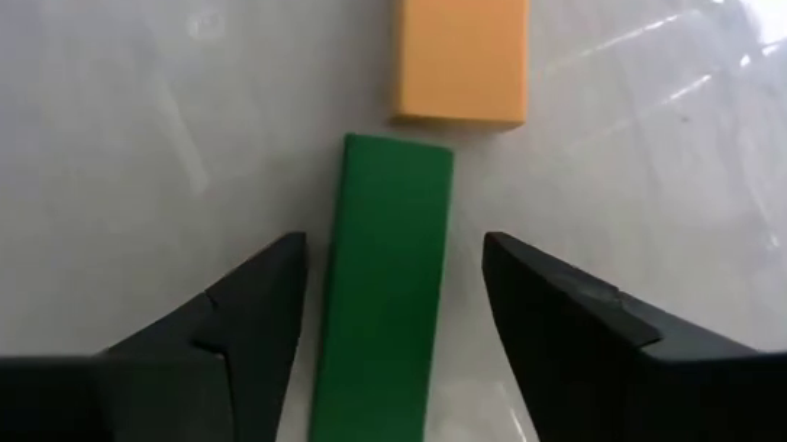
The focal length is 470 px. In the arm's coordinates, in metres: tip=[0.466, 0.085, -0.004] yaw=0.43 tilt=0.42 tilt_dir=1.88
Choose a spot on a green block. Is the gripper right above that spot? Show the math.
Green block: at (386, 268)
Going straight down, the gripper lands at: (405, 257)
Gap right in the picture ~ -0.006 m
Gap up in the picture ~ 0.001 m
Picture right, in the arm's axes = (cos(yaw), sin(yaw)) = (cos(0.43), sin(0.43)) = (0.909, 0.417)
Picture up, in the arm's axes = (-sin(yaw), cos(yaw)) = (-0.417, 0.909)
Move = gap right * picture right + gap up * picture up = -0.006 * (0.909, 0.417) + 0.001 * (-0.417, 0.909) = (-0.006, -0.002) m
Target = tip + move = (0.466, 0.085) + (-0.006, -0.002) = (0.460, 0.083) m
Length of the move = sqrt((-0.006)**2 + (-0.002)**2) = 0.006 m
Lined up (within 0.02 m)? 0.006 < 0.02, so yes
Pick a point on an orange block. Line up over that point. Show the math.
Orange block: at (464, 19)
Going straight down, the gripper lands at: (405, 257)
Gap right in the picture ~ 0.010 m
Gap up in the picture ~ 0.050 m
Picture right, in the arm's axes = (cos(yaw), sin(yaw)) = (cos(0.43), sin(0.43)) = (0.909, 0.417)
Picture up, in the arm's axes = (-sin(yaw), cos(yaw)) = (-0.417, 0.909)
Move = gap right * picture right + gap up * picture up = 0.010 * (0.909, 0.417) + 0.050 * (-0.417, 0.909) = (-0.012, 0.050) m
Target = tip + move = (0.466, 0.085) + (-0.012, 0.050) = (0.454, 0.135) m
Length of the move = sqrt((-0.012)**2 + 0.050**2) = 0.051 m
Lined up to begin with (within 0.02 m)? 0.051 >= 0.02, so no
